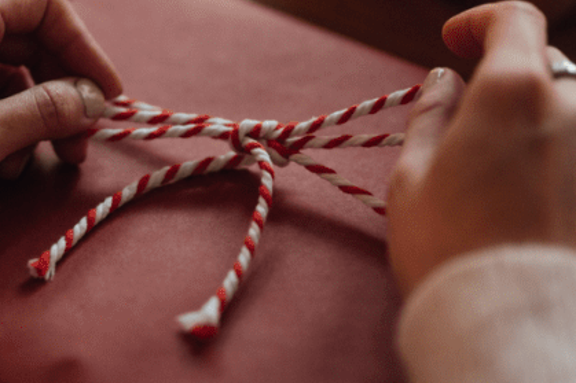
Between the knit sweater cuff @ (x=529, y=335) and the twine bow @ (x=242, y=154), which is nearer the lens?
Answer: Out of the twine bow @ (x=242, y=154) and the knit sweater cuff @ (x=529, y=335), closest to the camera is the knit sweater cuff.
